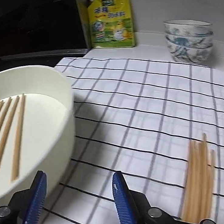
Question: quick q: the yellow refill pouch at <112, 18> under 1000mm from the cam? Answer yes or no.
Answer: yes

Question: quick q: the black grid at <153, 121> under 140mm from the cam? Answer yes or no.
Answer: no

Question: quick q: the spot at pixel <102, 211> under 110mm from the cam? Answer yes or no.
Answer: no

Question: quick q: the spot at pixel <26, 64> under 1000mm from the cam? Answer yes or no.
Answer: yes

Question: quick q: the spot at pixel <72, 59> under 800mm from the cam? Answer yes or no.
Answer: yes

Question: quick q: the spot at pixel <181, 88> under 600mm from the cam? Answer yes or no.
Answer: yes

